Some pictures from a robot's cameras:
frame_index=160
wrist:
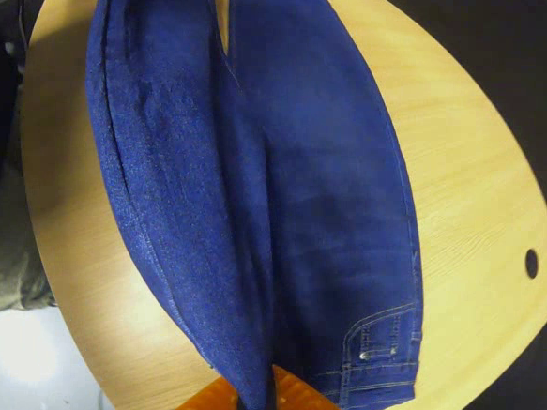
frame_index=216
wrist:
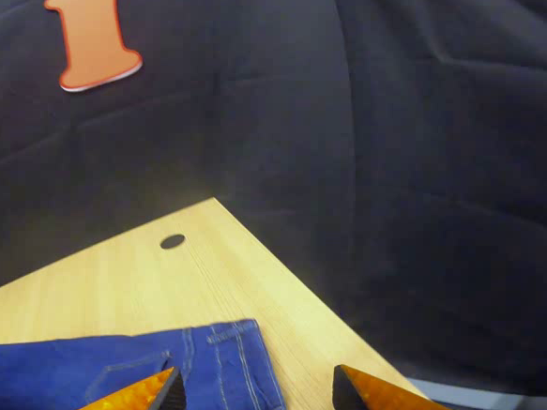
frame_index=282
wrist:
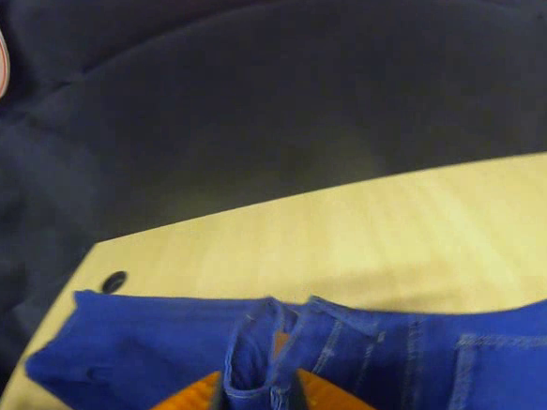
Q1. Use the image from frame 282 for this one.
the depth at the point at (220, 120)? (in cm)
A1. Estimated at 40.5 centimeters.

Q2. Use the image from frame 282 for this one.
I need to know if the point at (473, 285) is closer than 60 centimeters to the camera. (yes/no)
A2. yes

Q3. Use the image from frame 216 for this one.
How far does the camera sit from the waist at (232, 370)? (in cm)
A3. I'd say 29.3 centimeters.

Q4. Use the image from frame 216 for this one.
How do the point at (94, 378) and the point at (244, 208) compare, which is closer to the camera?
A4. The point at (94, 378) is nearer.

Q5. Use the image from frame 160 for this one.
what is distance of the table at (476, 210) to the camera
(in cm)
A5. I'd say 33.2 centimeters.

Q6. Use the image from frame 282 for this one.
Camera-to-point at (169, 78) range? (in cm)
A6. About 35.5 centimeters.

